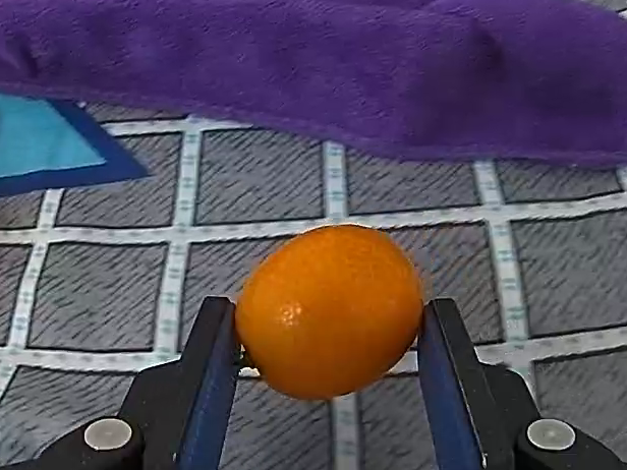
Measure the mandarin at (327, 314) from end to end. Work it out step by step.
True span ≈ 3.4 cm
Endpoints: (255, 366), (408, 257)
Apparent span = √((408 - 255)² + (366 - 257)²) = 188 px
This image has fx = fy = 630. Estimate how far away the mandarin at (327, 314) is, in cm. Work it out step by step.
Depth = focal length × true span / apparent span = 630 × 3.4 / 188 = 11.4 cm
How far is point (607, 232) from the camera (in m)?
0.16
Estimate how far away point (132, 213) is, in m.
0.17
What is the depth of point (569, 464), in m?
0.07
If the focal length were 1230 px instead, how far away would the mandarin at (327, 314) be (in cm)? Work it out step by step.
Depth = focal length × true span / apparent span = 1230 × 3.4 / 188 = 22.2 cm
